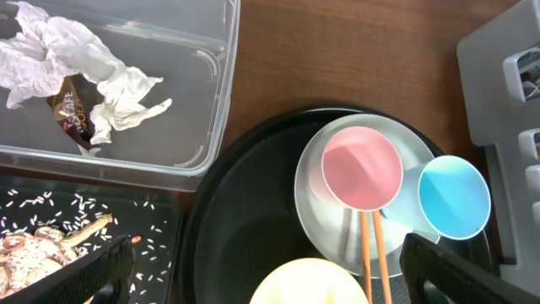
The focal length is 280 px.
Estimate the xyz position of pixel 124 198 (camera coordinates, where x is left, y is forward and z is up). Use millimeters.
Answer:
(155, 290, -49)

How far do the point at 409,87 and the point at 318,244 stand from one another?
0.844ft

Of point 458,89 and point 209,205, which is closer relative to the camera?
point 209,205

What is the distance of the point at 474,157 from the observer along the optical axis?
0.38 metres

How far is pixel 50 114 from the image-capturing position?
11.57 inches

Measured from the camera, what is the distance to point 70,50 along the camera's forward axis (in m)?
0.28

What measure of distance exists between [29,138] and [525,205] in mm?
550

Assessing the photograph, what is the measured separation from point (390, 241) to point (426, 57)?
0.28 m

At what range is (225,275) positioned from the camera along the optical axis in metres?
0.29

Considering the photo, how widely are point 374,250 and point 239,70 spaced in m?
0.27

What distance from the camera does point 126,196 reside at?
0.29 meters

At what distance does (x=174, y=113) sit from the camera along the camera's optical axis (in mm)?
319

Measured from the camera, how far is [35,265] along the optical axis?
260 mm

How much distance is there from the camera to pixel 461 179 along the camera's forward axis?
0.27 metres

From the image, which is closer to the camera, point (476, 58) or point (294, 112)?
point (294, 112)

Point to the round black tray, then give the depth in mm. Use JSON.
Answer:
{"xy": [245, 211], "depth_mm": 308}

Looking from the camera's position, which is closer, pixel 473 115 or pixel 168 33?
pixel 168 33

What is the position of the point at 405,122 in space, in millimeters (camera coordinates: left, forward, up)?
(-172, 348, 38)
